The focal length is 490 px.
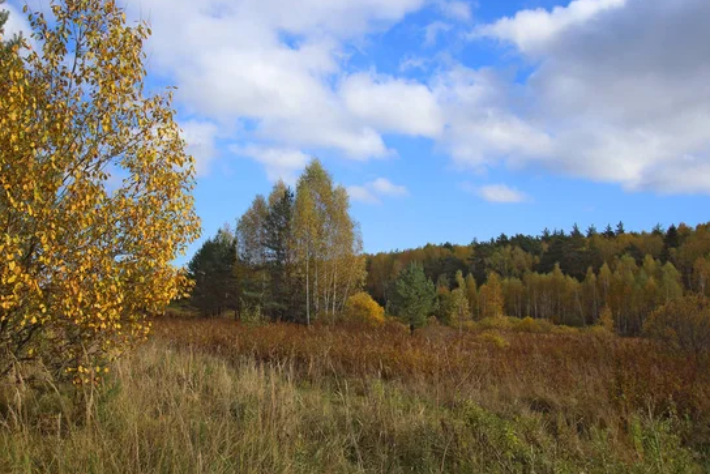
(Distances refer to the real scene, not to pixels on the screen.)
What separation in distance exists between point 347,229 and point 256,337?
20.6 m

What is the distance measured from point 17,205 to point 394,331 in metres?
11.5

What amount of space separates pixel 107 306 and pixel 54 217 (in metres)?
0.81

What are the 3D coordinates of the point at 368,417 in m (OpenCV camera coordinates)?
(0.14, 1.86, 5.09)

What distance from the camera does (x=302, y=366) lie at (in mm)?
9460

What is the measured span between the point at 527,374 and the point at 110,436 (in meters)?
6.25

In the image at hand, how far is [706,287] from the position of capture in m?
54.9

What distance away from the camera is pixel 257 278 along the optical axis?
3561 centimetres

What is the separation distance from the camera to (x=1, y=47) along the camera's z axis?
3839 mm

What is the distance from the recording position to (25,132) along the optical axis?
3.55 m

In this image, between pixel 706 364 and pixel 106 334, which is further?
pixel 706 364

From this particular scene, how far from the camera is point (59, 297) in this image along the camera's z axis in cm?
382

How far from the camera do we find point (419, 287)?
36700 mm

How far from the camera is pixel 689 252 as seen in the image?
66.0 m

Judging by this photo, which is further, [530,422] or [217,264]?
[217,264]

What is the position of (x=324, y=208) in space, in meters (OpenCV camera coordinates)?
(-1.97, -1.86, 31.86)

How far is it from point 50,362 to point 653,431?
5187 millimetres

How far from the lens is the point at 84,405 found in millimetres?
4500

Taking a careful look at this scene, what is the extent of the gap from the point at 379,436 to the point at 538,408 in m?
3.01

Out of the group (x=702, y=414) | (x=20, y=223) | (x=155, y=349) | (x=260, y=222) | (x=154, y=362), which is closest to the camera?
(x=20, y=223)

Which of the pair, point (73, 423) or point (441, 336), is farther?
point (441, 336)

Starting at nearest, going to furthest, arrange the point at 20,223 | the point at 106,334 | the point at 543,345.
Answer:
1. the point at 20,223
2. the point at 106,334
3. the point at 543,345

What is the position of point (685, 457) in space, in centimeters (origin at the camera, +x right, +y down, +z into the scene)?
(266, 177, 390)
